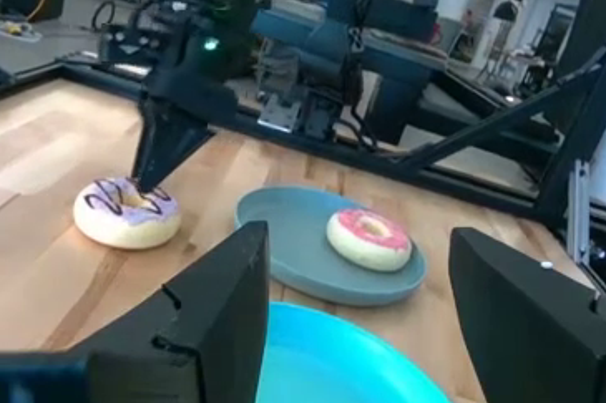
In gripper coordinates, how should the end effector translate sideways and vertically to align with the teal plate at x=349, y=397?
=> 0.8 cm to the right, 19.4 cm down
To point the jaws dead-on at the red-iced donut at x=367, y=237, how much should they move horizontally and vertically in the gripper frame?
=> 3.3 cm to the right, 18.1 cm down
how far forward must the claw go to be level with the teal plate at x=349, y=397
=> Approximately 16.0 cm
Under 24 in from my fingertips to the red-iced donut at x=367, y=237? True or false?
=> True
